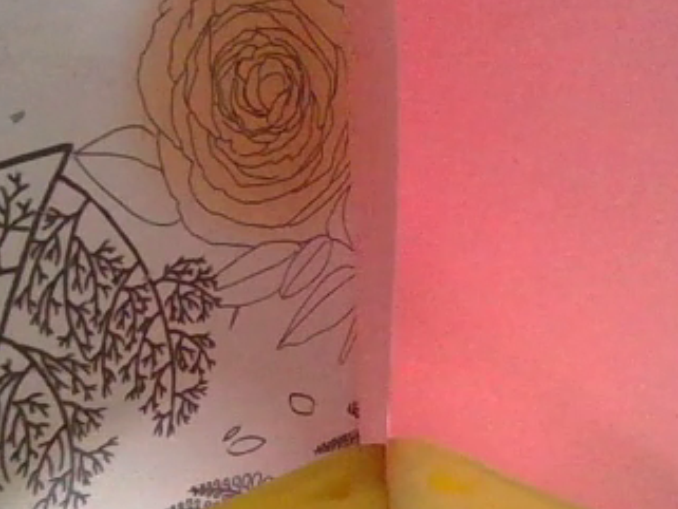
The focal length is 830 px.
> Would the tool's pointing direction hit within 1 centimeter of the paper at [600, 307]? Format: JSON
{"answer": false}
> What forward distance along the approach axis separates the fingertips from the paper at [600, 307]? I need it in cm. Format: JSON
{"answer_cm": 4}
